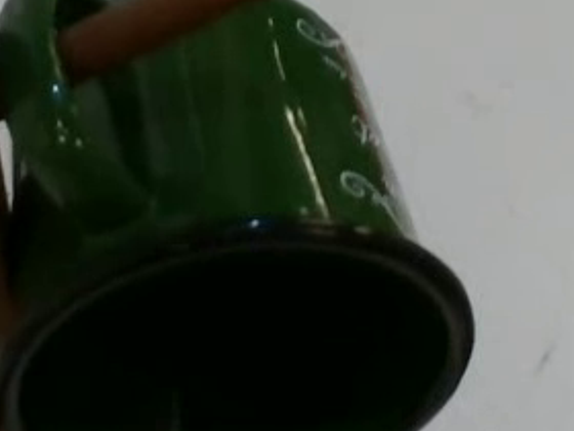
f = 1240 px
- pixel x=60, y=70 z-depth: 20.0cm
- the green mug at pixel x=222, y=243 z-depth: 20.1cm
- pixel x=351, y=17 z-depth: 59.9cm
- pixel x=101, y=138 z-depth: 21.1cm
- pixel x=357, y=138 z-depth: 22.9cm
